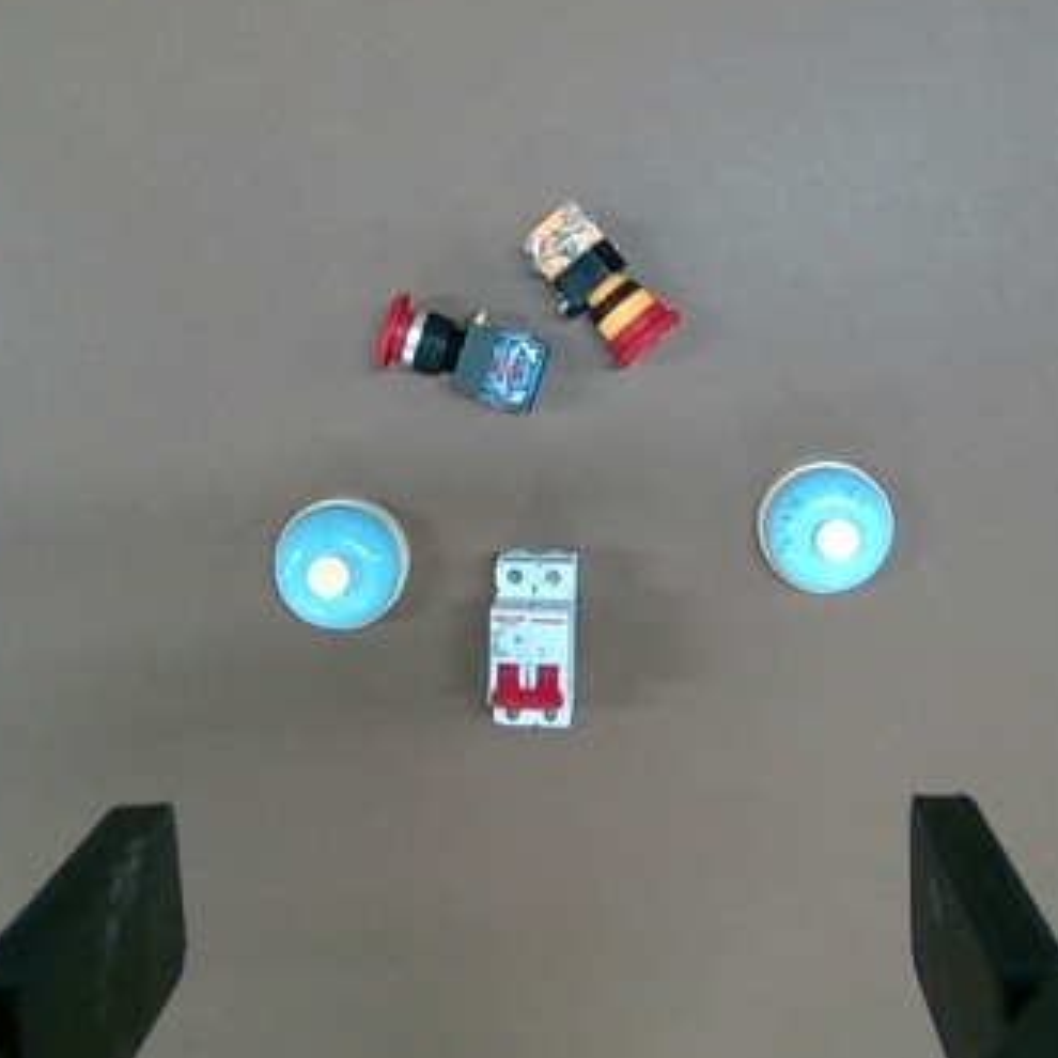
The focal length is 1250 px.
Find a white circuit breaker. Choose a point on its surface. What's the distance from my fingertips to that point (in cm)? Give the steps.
Where the fingertips would meet: at (544, 822), depth ≈ 16.4 cm
White circuit breaker: at (537, 581), depth ≈ 56.8 cm
Ahead = object depth − fingertip depth = 56.8 − 16.4 = 40.4 cm
Right of the fingertips ≈ -3.0 cm
Down from the fingertips ≈ 3.7 cm
Total distance = √(ahead² + right² + down²) = √(40.4² + (-3.0)² + 3.7²) = 40.7 cm
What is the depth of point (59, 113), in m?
0.603
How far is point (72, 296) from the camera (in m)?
0.607
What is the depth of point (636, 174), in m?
0.599
